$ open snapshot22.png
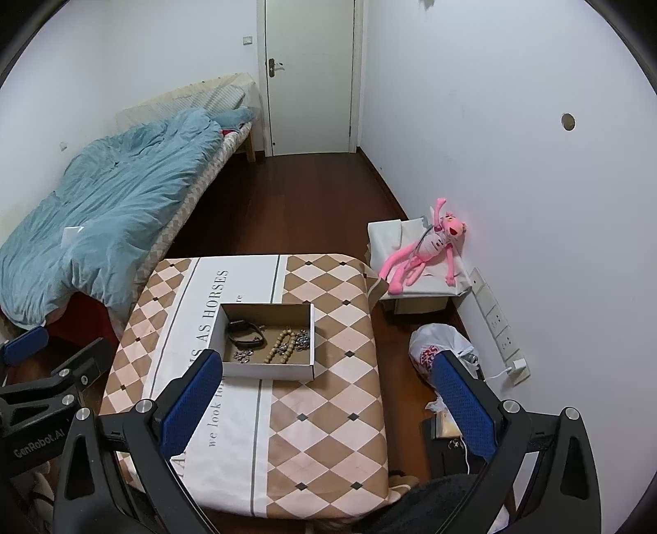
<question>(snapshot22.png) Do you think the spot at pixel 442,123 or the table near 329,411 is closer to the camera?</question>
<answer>table near 329,411</answer>
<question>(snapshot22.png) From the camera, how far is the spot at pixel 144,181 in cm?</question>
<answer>75.7</answer>
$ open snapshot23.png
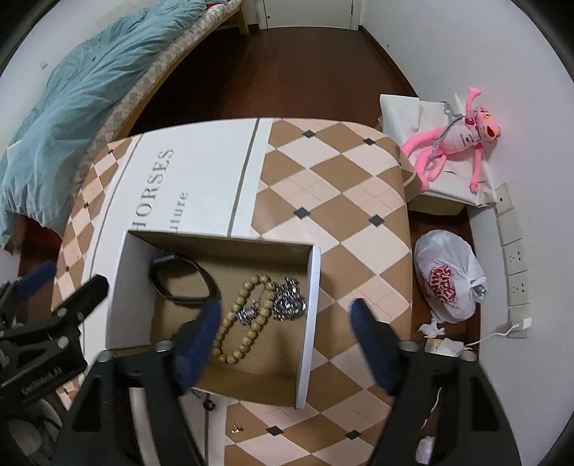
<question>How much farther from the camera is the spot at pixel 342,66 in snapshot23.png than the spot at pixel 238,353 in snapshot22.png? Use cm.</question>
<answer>57.4</answer>
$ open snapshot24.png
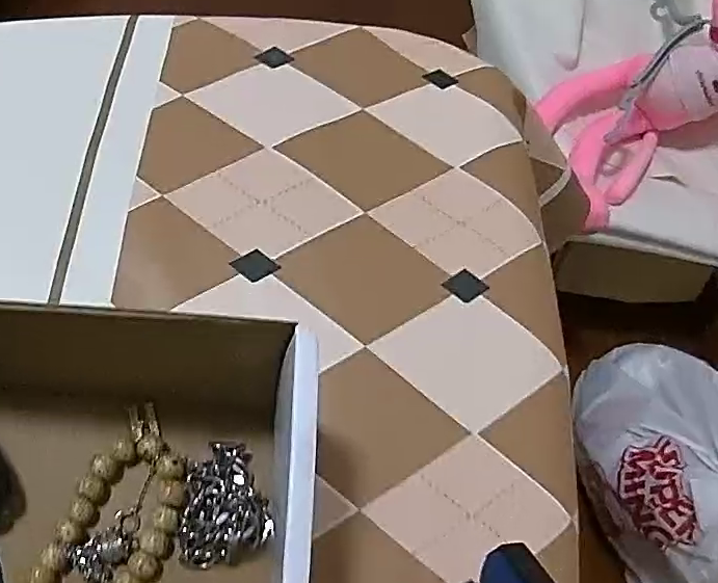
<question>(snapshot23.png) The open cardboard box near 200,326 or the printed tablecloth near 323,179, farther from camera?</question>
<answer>printed tablecloth</answer>
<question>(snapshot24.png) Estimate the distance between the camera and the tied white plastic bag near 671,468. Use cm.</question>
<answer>52.9</answer>
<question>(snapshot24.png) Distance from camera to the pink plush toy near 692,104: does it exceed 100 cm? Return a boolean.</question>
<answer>false</answer>
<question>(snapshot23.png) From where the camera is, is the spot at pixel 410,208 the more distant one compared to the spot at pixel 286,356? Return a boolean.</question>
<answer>true</answer>
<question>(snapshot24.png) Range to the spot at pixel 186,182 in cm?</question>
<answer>26.1</answer>
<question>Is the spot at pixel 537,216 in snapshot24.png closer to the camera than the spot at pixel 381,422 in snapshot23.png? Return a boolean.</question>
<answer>false</answer>
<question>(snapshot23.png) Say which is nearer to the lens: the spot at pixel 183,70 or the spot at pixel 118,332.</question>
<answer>spot at pixel 118,332</answer>
